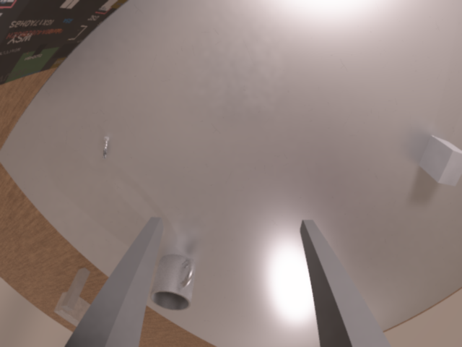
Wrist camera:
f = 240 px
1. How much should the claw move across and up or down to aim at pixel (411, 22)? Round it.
Go 22 cm right and 17 cm up.
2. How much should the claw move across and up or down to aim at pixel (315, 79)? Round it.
Go 9 cm right and 7 cm up.
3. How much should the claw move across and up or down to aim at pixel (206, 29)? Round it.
Go 3 cm left and 12 cm up.
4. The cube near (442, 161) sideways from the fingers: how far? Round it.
Best guess: 30 cm right.
